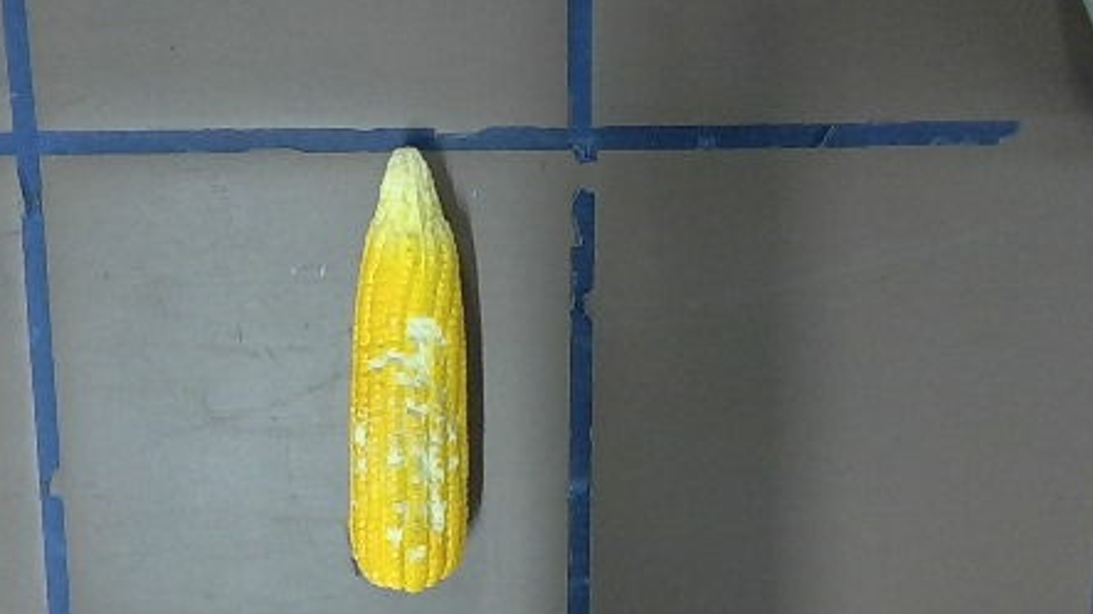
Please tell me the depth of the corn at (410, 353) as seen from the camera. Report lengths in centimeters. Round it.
46 centimeters
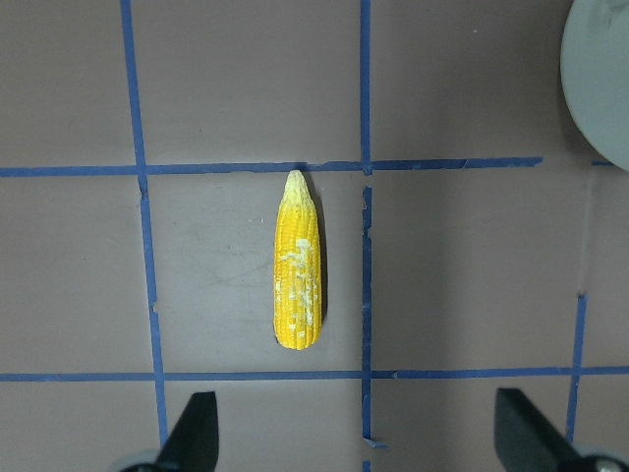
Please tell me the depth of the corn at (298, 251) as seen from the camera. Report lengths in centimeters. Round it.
45 centimeters
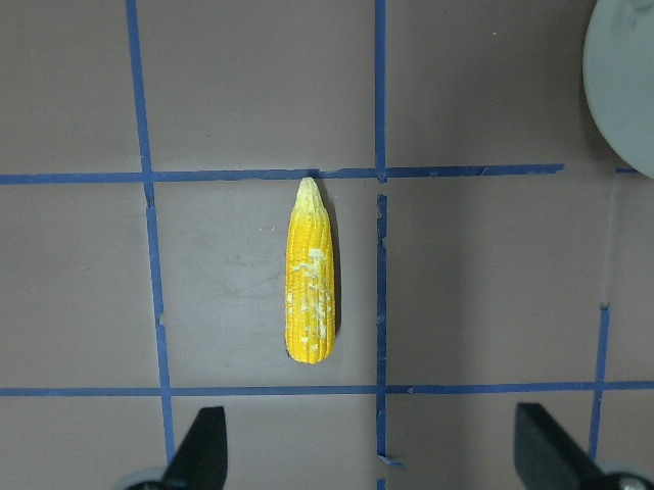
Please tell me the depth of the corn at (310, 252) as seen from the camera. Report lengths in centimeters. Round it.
45 centimeters
